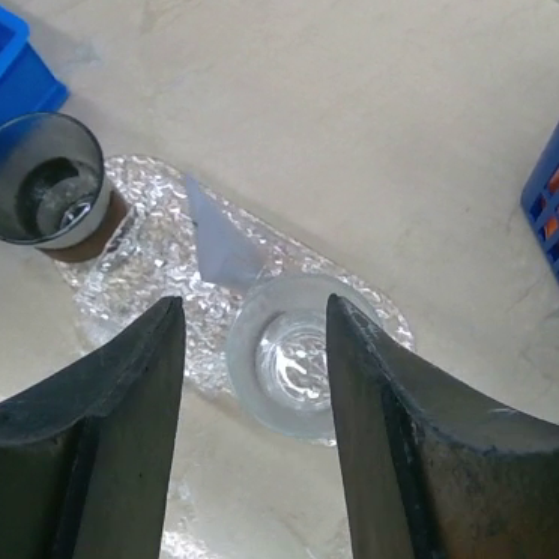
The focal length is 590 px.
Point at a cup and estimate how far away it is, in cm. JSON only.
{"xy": [44, 194], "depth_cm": 40.2}
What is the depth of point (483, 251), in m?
0.419
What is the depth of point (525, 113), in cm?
44.7
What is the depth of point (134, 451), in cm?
9.1
